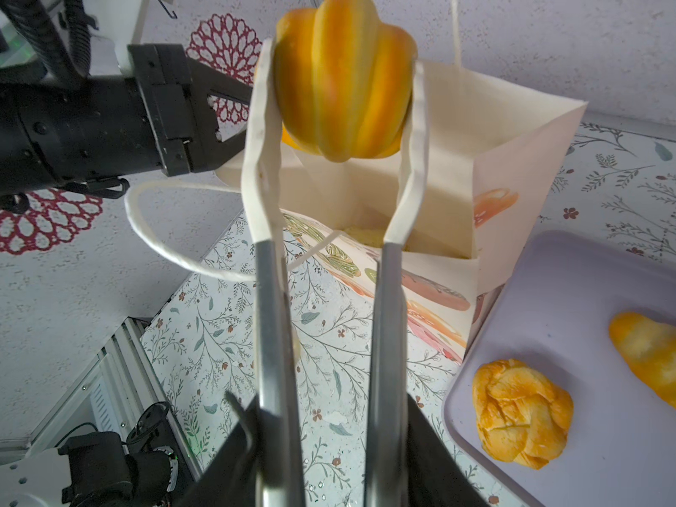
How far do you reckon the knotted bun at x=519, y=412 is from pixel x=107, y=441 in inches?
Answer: The distance is about 18.1 inches.
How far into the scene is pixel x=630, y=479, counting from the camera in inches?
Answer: I'd say 10.2 inches.
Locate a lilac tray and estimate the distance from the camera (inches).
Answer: x=589, y=285, 12.9 inches
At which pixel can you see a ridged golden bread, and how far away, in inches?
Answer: x=342, y=83, 4.0 inches
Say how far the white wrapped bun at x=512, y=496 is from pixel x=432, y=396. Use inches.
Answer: I can't see the white wrapped bun here.
